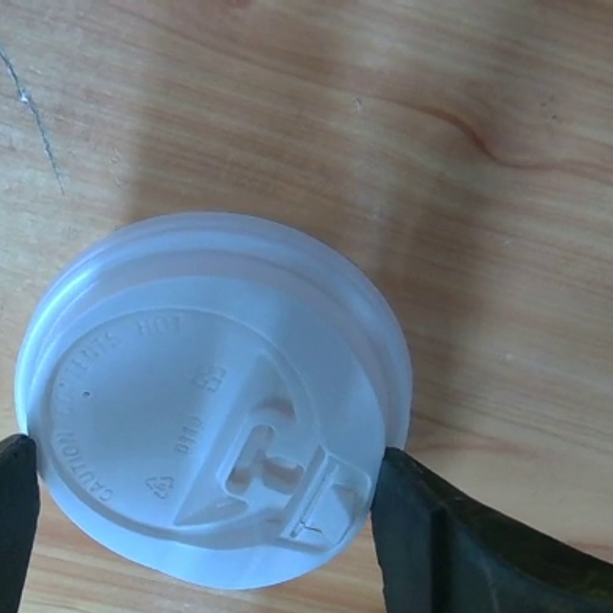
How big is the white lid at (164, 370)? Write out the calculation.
Real size ≈ 7.6 cm
Edges: (38, 307), (376, 476)
Size in pixels = √((376 − 38)² + (476 − 307)²) = 378 px
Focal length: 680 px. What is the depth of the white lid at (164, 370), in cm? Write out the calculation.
Distance from the camera = focal length × real size / size in pixels = 680 × 7.6 / 378 = 13.7 cm
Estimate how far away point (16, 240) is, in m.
0.14
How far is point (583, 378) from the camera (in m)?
0.15
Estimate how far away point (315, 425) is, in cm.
13.1
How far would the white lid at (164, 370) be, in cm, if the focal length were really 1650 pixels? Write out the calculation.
Distance from the camera = focal length × real size / size in pixels = 1650 × 7.6 / 378 = 33.2 cm
